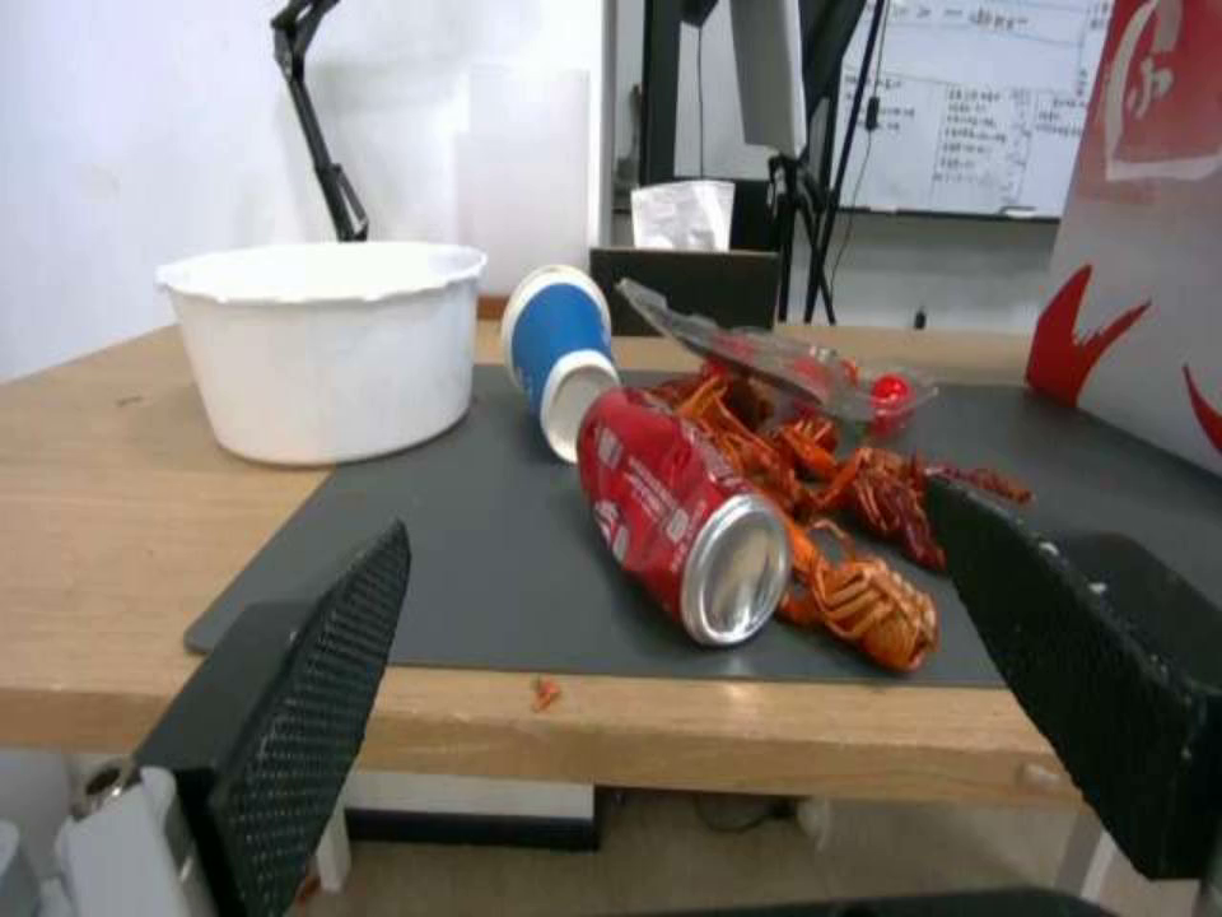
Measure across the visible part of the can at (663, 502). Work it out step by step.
Real size ≈ 13.9 cm
Opposite edges: (583, 422), (773, 612)
Apparent size = √((773 - 583)² + (612 - 422)²) = 269 px
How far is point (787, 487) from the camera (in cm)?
34.7
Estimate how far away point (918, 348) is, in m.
0.753
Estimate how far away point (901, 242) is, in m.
2.791
